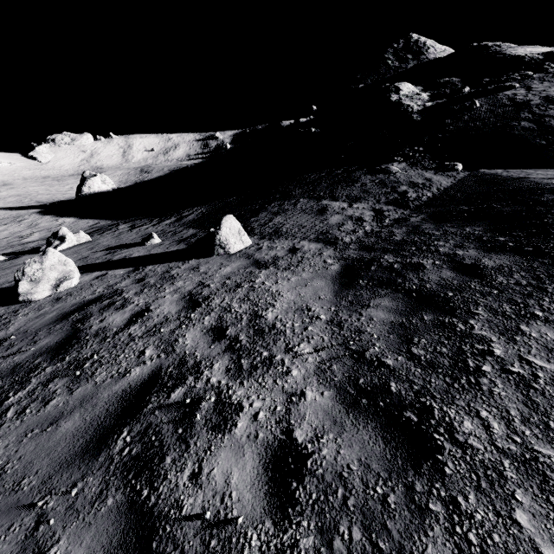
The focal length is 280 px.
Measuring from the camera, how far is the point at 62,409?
128 inches

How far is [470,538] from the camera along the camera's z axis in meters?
1.64

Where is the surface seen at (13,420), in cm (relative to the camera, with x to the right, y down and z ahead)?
(-309, 168, 325)

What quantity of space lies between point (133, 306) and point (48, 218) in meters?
31.2

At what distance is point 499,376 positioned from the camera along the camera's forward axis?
257 cm

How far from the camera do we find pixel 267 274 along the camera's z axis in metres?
6.15

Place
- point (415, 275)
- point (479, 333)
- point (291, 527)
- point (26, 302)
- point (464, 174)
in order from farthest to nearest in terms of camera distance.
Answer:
point (464, 174) > point (26, 302) > point (415, 275) > point (479, 333) > point (291, 527)

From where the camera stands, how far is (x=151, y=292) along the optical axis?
634 cm

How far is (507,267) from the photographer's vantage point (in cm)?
427

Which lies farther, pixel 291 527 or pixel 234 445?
pixel 234 445

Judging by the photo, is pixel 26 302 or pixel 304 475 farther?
pixel 26 302

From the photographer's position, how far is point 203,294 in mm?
5691

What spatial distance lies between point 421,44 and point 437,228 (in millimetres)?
47053

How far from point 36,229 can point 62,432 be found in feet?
97.5

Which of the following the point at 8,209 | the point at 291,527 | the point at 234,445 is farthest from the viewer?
the point at 8,209

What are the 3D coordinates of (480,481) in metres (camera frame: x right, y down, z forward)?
(1.38, 1.39, 1.88)

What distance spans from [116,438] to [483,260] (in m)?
5.74

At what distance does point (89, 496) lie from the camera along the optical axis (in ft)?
7.49

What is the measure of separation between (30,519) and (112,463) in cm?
61

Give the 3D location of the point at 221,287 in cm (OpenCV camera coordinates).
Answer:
(-119, 23, 589)

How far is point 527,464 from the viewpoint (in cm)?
192

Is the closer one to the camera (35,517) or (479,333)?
(35,517)

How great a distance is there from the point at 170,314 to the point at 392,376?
152 inches
